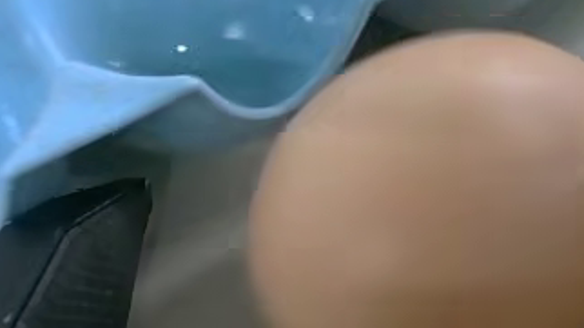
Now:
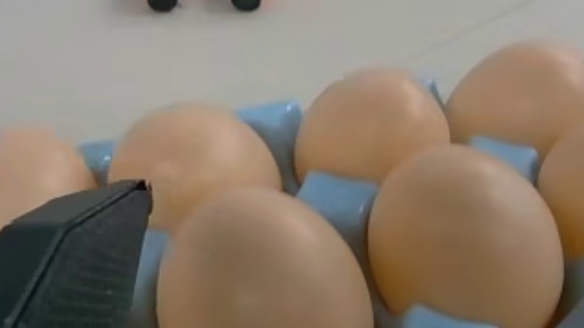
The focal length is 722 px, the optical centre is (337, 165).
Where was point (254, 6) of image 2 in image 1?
out of view
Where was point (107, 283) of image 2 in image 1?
on the gripper
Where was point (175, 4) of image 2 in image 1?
out of view
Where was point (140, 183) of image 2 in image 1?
on the gripper
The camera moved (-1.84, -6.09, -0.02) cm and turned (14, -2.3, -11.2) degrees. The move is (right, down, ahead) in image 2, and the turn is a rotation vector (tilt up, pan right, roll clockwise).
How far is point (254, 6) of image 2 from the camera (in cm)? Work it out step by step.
Match in image 1: out of view, so can't triangulate
Estimated depth: about 35.7 cm
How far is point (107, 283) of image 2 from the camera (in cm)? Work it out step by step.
Match in image 1: it moves with the camera, so can't triangulate
Estimated depth: about 8.5 cm
